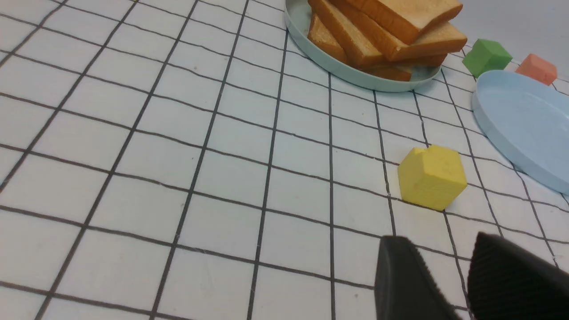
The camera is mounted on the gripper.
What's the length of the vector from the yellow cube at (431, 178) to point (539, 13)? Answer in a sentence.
Going straight from the yellow cube at (431, 178) to point (539, 13) covers 0.401 metres.

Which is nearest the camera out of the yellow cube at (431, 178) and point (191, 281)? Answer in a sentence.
The nearer to the camera, of the yellow cube at (431, 178) and point (191, 281), is point (191, 281).

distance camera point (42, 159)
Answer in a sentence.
The depth at point (42, 159) is 0.232 metres.

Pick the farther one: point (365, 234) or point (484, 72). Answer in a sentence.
Between point (365, 234) and point (484, 72), the object deeper in the scene is point (484, 72).

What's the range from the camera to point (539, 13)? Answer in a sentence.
The z-distance from the camera to point (539, 13) is 0.536 metres.

